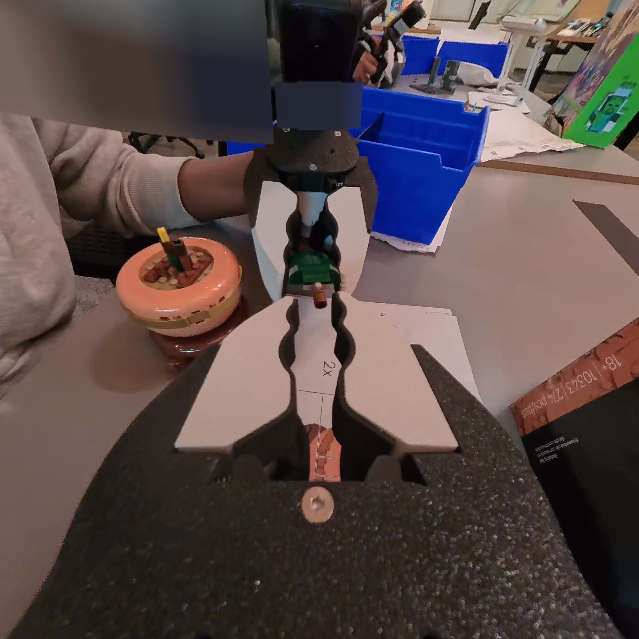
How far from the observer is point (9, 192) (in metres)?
0.203

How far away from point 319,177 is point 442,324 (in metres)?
0.171

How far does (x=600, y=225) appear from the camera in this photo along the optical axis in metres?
0.387

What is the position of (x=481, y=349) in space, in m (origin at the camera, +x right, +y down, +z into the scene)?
(0.144, 0.027, 0.237)

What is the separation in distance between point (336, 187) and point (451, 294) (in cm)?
16.4

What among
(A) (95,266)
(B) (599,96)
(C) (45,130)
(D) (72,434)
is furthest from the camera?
(B) (599,96)

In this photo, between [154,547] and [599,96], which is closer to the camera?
[154,547]

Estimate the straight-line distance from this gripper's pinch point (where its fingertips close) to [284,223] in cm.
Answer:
7.2

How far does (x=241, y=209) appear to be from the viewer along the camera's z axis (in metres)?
0.313

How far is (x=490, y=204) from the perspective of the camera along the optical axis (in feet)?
1.361

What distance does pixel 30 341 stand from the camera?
8.72 inches

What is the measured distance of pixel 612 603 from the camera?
12.0 centimetres

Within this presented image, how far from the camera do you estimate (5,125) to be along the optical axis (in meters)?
0.211

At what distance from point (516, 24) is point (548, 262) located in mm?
854

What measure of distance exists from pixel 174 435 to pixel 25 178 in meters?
0.292

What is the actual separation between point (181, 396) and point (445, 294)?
0.273 m

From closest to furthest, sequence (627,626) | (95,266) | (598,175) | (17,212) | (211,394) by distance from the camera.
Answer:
(211,394) < (627,626) < (17,212) < (95,266) < (598,175)

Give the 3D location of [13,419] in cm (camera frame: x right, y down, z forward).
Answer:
(-21.0, 6.9, 18.4)

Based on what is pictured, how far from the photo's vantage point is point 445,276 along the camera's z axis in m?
0.302

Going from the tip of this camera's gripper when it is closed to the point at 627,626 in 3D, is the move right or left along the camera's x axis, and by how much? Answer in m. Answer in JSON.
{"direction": "right", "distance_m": 0.132}

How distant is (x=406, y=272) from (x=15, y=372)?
35.8cm

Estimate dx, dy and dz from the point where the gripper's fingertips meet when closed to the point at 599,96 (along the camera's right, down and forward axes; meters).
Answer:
(0.552, -0.428, 0.383)

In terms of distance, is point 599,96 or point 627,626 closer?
point 627,626

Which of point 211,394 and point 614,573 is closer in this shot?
point 211,394

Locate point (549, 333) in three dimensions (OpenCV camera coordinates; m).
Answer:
(0.216, 0.013, 0.252)

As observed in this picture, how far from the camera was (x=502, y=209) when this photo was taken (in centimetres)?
40.7

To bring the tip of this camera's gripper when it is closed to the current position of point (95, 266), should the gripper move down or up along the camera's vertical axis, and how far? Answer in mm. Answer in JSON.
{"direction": "up", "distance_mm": 61}
